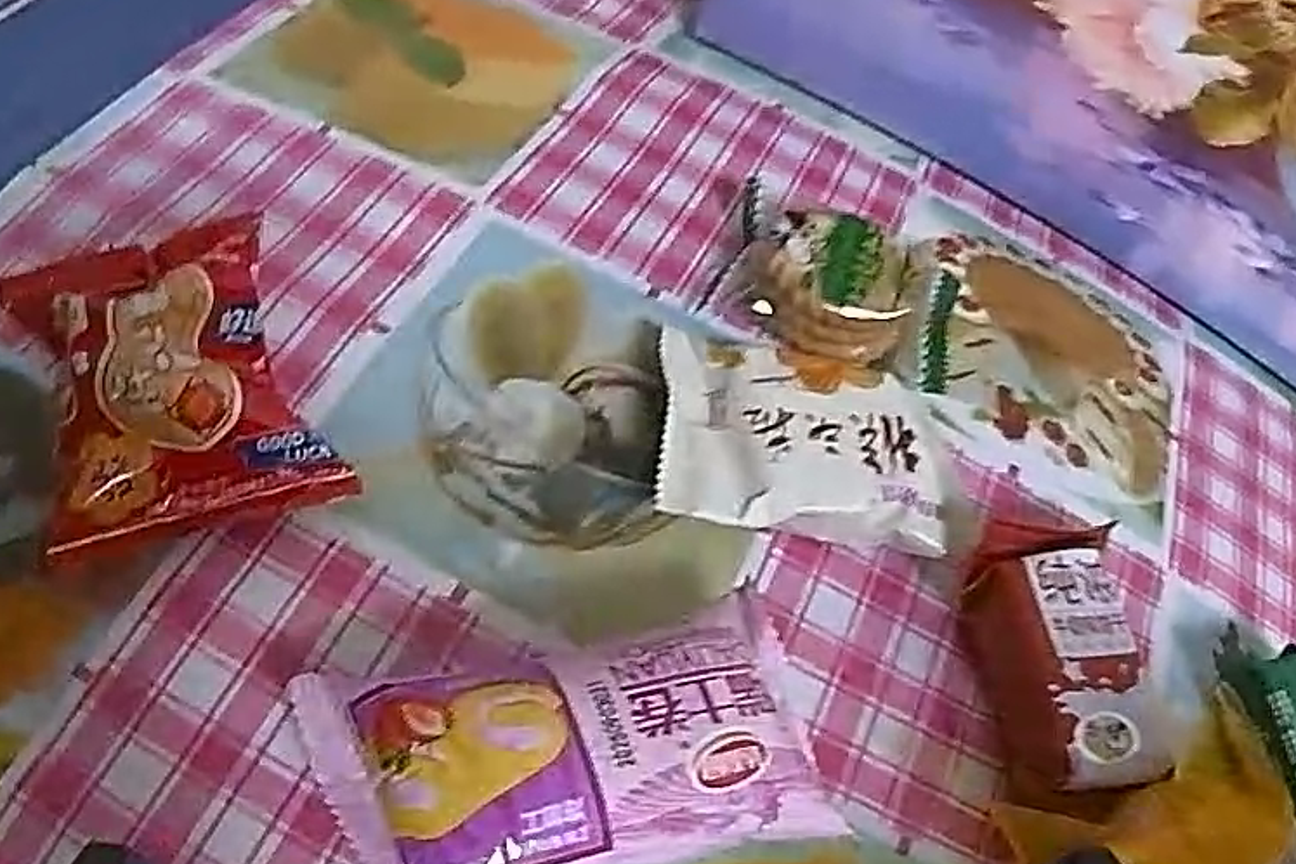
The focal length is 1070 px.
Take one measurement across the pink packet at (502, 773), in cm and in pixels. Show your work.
Physical size ~ 9.3 cm
Endpoints: (336, 815), (782, 703)
Size in the image = sqrt((782 - 336)**2 + (815 - 703)**2) = 460 px
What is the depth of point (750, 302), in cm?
31.6
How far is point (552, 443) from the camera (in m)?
0.278
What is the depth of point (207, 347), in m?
0.240
